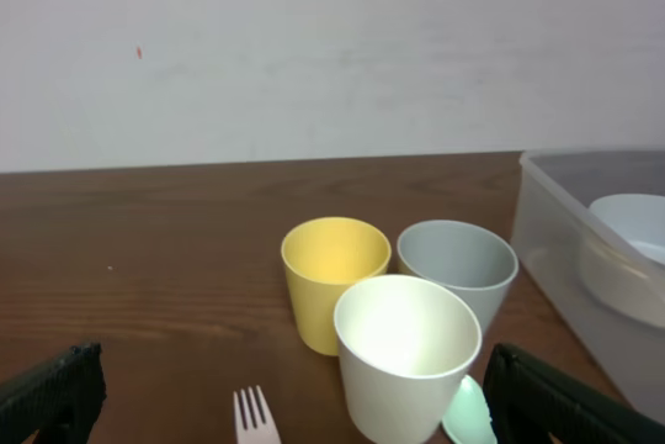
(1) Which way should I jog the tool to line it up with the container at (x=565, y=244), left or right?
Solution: right
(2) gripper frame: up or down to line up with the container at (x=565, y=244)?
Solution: down
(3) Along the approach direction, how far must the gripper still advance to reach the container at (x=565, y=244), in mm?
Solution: 188 millimetres
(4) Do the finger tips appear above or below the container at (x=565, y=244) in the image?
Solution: below
